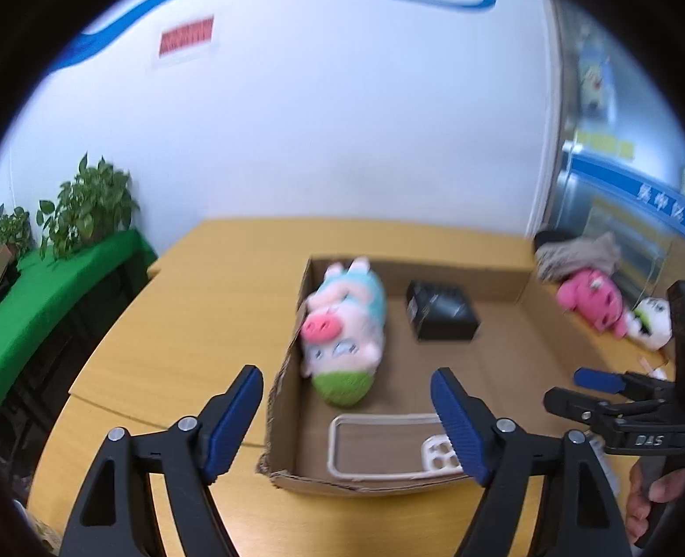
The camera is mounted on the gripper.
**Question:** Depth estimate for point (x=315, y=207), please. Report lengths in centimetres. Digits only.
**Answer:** 91.1

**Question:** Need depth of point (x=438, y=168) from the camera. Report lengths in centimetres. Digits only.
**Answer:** 84.2

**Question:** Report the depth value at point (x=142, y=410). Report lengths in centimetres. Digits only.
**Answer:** 24.7

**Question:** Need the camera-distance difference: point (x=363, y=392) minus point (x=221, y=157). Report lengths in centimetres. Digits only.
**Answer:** -52.3

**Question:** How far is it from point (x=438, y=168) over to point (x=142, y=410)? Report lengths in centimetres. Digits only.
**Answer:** 100.6

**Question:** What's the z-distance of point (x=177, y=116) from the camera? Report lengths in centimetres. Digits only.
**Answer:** 69.5

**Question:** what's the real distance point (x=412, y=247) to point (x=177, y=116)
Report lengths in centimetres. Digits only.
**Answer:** 92.3

